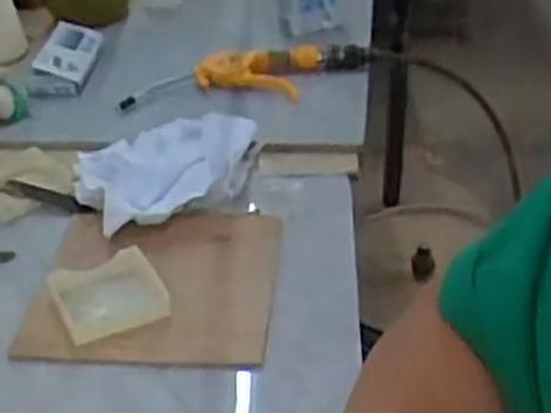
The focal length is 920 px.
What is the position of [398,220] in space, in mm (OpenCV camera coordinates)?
(207, 24, 1565)

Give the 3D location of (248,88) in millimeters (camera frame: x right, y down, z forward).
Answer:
(-29, -126, 983)

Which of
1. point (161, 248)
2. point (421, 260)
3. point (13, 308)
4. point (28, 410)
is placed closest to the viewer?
point (28, 410)

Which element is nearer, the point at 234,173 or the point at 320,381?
the point at 320,381

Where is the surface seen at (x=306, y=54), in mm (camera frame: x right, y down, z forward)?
(34, -167, 1015)

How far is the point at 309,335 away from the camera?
0.65m

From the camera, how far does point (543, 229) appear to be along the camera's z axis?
334 mm

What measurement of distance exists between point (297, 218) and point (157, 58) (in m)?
0.47

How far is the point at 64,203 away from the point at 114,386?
0.25 m

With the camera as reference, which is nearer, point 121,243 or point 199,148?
point 121,243

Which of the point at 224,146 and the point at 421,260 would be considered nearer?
the point at 224,146

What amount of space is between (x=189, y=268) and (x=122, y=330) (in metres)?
0.08

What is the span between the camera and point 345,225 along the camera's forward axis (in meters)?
0.78

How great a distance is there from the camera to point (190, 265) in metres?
0.71

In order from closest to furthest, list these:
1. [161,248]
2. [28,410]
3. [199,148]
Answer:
[28,410], [161,248], [199,148]

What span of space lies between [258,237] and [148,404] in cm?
19.0

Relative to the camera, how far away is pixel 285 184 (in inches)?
32.54

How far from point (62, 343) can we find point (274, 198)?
24.4cm

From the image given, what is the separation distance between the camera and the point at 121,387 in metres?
0.61

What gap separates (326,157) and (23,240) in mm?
291

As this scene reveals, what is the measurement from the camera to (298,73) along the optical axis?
1007 mm

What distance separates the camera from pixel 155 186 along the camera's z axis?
79.1cm

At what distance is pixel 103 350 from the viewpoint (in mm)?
643
